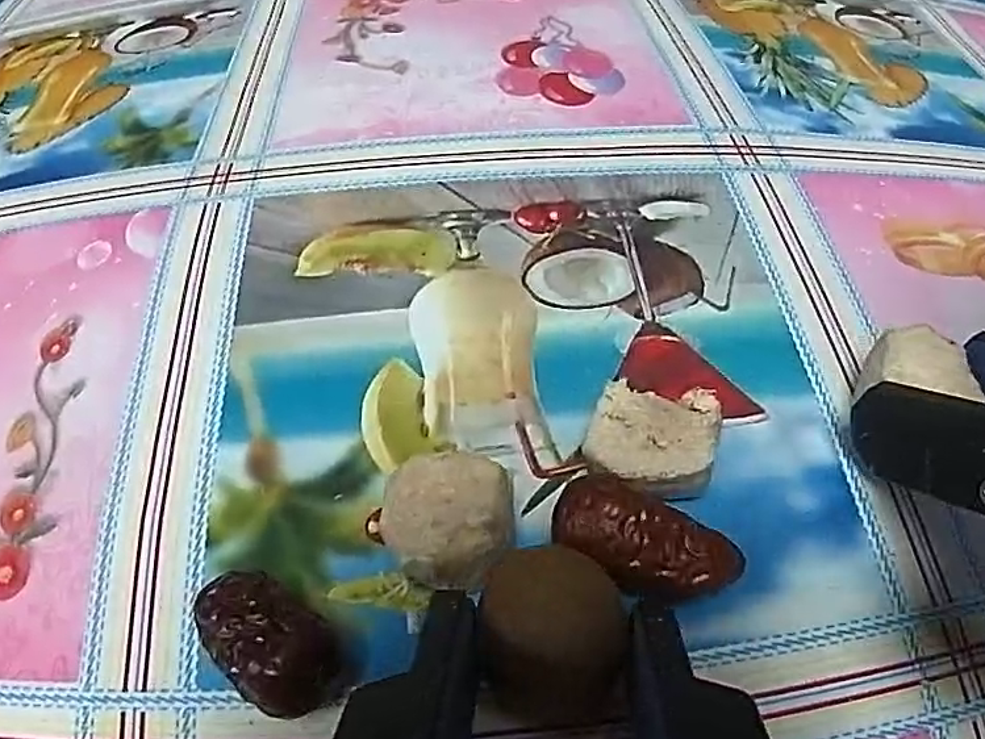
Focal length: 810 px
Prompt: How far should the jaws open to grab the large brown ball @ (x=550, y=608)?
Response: Approximately 2.1 centimetres.

